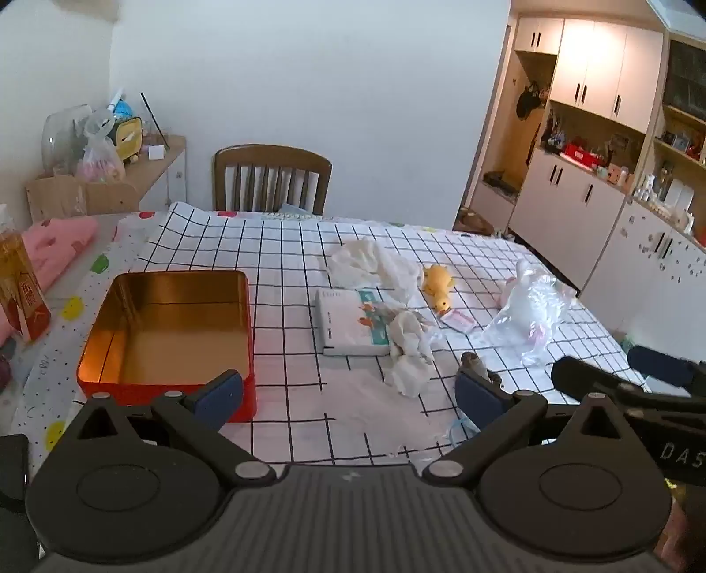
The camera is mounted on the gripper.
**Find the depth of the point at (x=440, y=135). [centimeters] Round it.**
134 cm

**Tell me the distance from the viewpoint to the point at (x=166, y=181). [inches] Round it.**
35 in

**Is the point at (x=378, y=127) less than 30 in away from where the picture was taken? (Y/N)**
N

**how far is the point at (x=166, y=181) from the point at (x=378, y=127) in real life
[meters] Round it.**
0.87 m

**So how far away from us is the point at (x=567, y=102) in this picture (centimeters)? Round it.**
187 cm

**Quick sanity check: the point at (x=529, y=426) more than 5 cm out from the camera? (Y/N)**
Y

